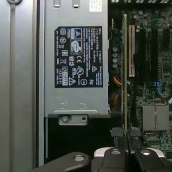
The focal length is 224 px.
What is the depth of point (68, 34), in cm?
23.5
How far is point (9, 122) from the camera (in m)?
0.40
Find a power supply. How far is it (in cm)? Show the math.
Pixel: (78, 56)
Endpoints: (44, 43), (107, 43)
Span in the image = 107 - 44 = 63 px
Physical span ~ 6.6 cm
Depth = focal length * physical span / span in the image = 224 * 6.6 / 63 = 23.5 cm
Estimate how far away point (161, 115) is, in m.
0.37
